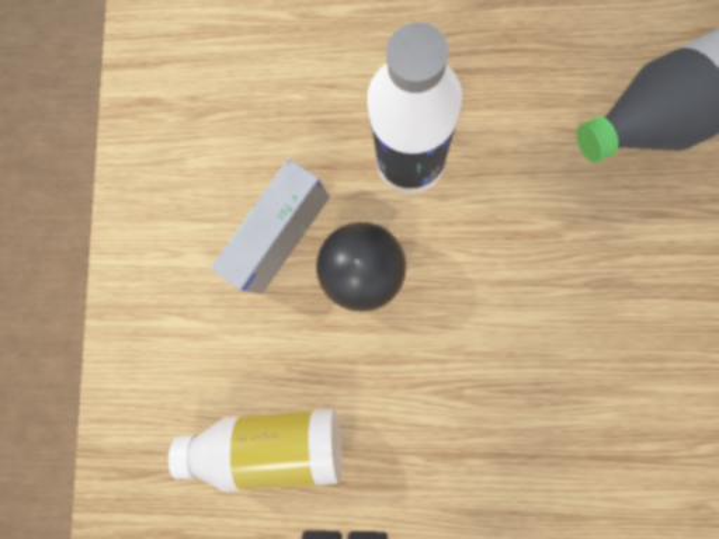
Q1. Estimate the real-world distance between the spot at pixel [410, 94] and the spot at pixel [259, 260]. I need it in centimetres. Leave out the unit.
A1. 16

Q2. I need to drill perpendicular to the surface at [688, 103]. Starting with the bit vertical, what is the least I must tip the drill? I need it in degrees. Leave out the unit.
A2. 32

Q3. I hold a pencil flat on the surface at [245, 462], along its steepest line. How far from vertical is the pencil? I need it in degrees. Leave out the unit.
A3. 88

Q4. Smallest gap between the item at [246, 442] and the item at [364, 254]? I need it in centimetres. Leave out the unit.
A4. 7

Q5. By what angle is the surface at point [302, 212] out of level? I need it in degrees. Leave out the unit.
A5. 89

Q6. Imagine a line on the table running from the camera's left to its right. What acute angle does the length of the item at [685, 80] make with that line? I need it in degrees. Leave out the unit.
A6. 25

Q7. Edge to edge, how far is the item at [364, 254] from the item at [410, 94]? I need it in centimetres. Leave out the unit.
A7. 4

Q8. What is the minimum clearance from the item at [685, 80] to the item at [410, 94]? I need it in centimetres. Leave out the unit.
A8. 9

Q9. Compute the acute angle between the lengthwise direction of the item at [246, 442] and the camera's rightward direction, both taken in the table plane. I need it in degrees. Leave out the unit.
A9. 5

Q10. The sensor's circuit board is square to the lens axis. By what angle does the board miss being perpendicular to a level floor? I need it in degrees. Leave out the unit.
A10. 82

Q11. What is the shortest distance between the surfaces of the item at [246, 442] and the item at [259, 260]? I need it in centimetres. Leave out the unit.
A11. 9

